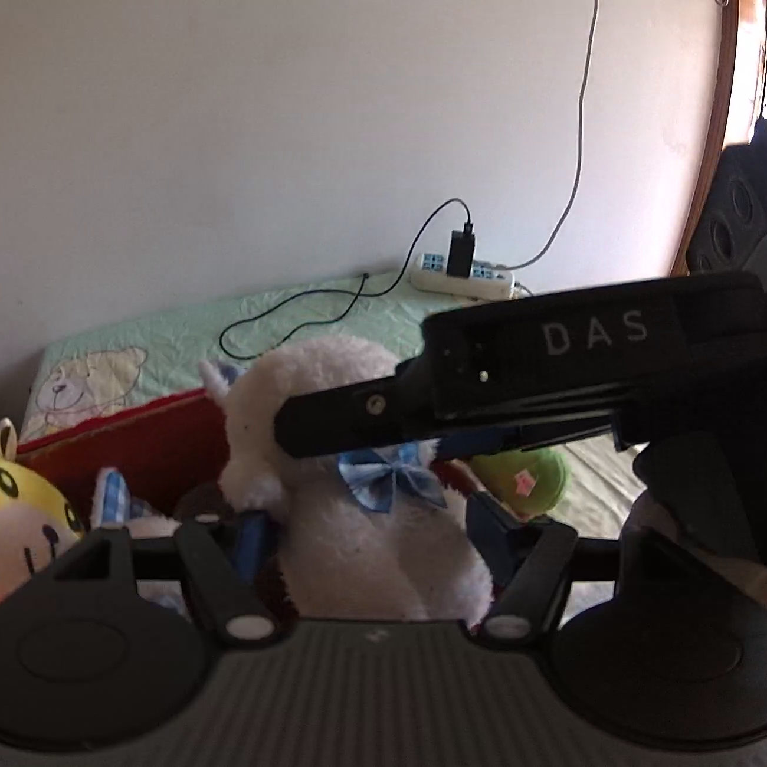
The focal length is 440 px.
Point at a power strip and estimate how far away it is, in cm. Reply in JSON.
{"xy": [490, 283], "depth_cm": 66.4}
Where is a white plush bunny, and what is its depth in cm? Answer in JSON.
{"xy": [408, 563], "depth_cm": 12.5}
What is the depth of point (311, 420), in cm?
11.7
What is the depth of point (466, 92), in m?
0.59
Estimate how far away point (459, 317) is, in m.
0.07
